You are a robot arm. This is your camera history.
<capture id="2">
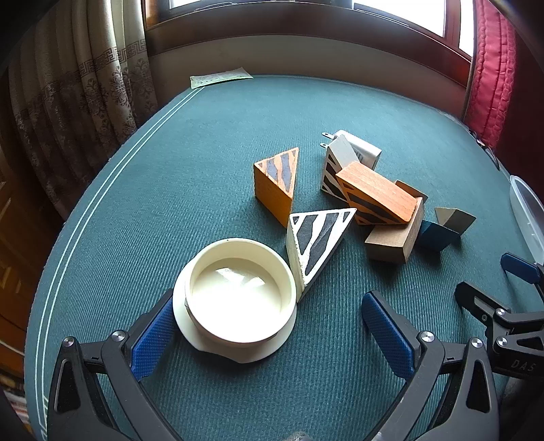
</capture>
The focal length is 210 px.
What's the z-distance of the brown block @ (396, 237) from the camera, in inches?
4.3

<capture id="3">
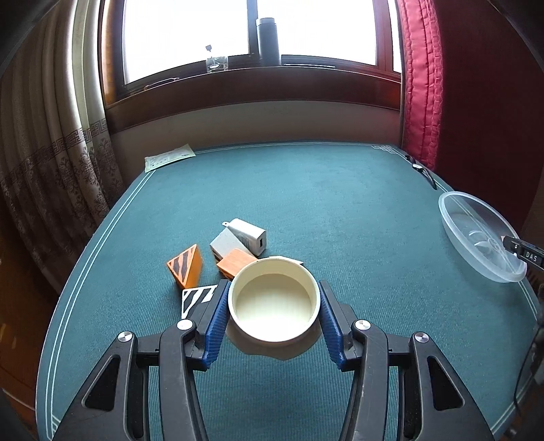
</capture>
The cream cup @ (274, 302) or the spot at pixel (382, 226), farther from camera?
spot at pixel (382, 226)

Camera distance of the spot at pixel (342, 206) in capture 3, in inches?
12.4

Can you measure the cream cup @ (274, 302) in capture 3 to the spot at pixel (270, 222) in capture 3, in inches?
7.4

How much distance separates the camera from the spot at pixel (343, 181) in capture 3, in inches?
14.9

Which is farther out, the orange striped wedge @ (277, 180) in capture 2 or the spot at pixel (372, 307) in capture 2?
orange striped wedge @ (277, 180) in capture 2

